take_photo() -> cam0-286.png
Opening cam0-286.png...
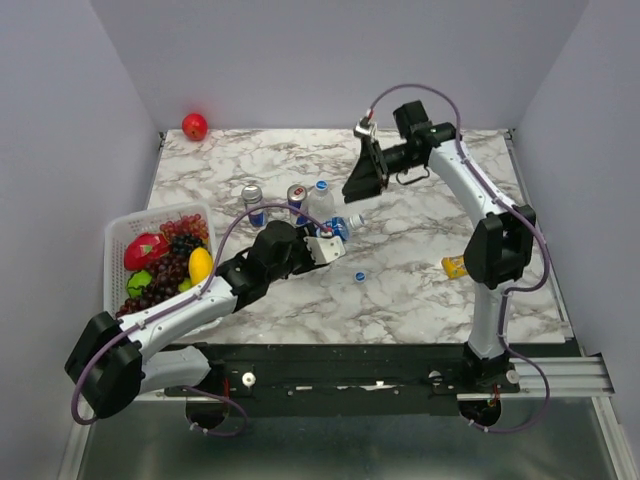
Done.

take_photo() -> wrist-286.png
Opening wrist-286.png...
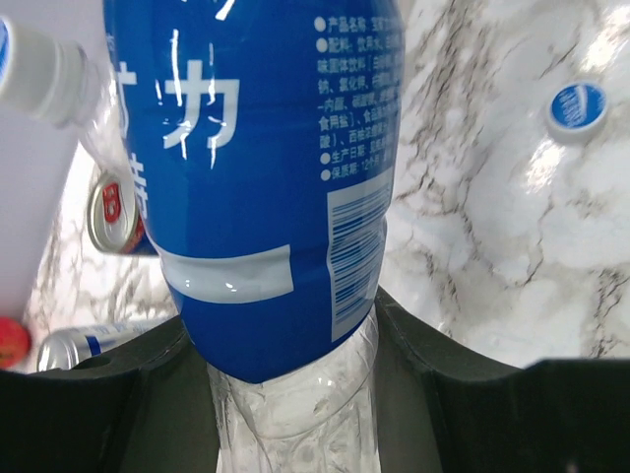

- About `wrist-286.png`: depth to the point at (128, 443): 6.4 centimeters
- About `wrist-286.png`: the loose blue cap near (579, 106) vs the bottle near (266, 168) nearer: The bottle
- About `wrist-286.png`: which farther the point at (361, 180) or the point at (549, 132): The point at (549, 132)
